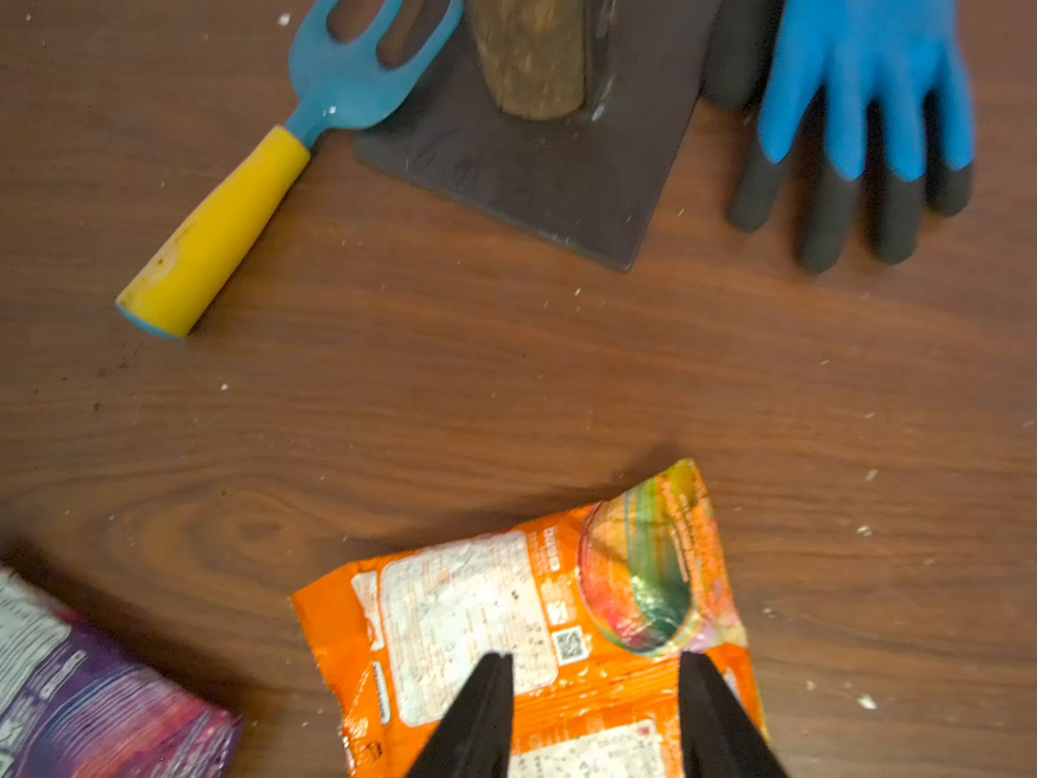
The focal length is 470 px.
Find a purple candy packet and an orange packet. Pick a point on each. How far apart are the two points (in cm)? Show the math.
Purple candy packet: at (36, 700), depth ~ 17.9 cm
Orange packet: at (599, 590), depth ~ 18.5 cm
Gap in the image plane ~ 22.0 cm
Depth gap = 18.5 - 17.9 = 0.6 cm
Distance = sqrt(gap in the image plane**2 + depth gap**2) = sqrt(22.0**2 + 0.6**2) = 22.0 cm
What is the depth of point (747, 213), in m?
0.215
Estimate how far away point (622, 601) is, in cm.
18.4
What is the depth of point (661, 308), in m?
0.221
